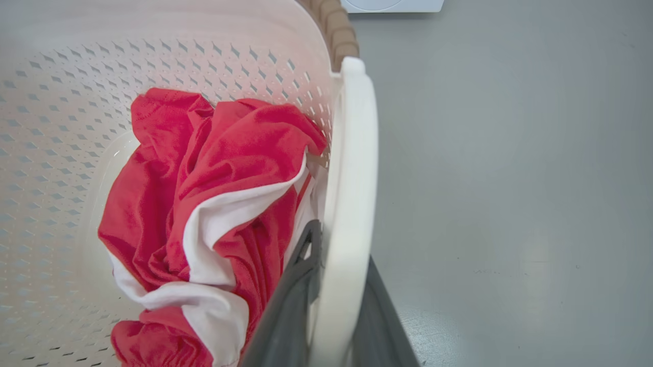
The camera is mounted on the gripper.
Operator: Given the spot at <120, 232> and the spot at <429, 153>, return the one farther from the camera.
Robot: The spot at <429, 153>
Operator: What is the depth value of the spot at <96, 314>?
Robot: 7.9 inches
Operator: Quick one: depth of the spot at <399, 157>?
Robot: 8.5 inches
Operator: Quick one: depth of the spot at <507, 40>?
Robot: 9.0 inches
Operator: How far from the camera would you say the spot at <137, 243> is?
Robot: 6.1 inches
Operator: how far is the spot at <137, 243> from the spot at <96, 314> in real life
Robot: 4.4 inches
Operator: How far does the camera sit from the spot at <59, 157>?
Robot: 8.4 inches
